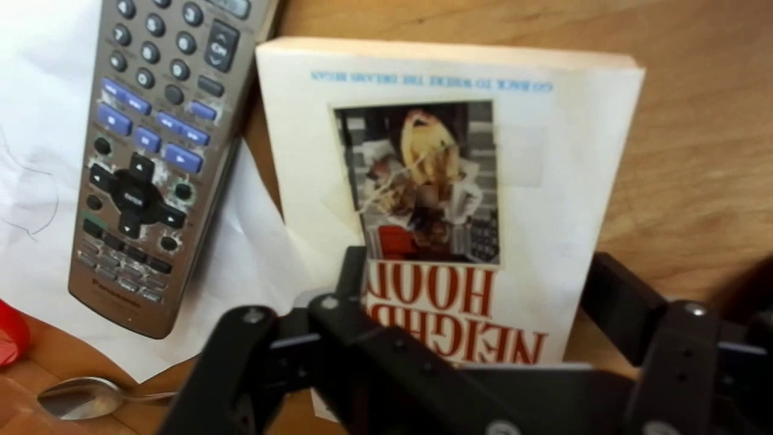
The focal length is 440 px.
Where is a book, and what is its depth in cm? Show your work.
Pixel: (449, 144)
Endpoints: (280, 195), (604, 211)
Span in the image = sqrt((604 - 280)^2 + (211 - 195)^2) = 324 px
True span: about 10.3 cm
Distance = focal length * true span / span in the image = 440 * 10.3 / 324 = 14.0 cm
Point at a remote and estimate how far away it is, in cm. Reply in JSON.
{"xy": [176, 73], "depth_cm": 13.9}
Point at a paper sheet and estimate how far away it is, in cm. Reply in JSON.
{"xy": [250, 269], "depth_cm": 20.7}
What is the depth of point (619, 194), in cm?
14.5
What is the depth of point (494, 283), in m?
0.151
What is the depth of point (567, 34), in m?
0.124
